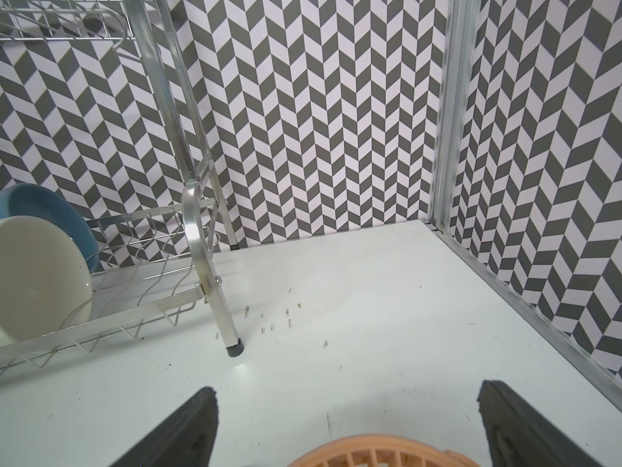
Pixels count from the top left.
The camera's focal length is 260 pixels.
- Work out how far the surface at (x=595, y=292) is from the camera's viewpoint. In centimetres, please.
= 26.0
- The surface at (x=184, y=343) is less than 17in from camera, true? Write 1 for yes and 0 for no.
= 1
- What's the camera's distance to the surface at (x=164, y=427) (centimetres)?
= 6.9
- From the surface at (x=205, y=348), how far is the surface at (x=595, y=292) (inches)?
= 16.3
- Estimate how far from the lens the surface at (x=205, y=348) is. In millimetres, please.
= 285
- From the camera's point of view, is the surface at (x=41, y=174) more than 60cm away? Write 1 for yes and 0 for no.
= 0
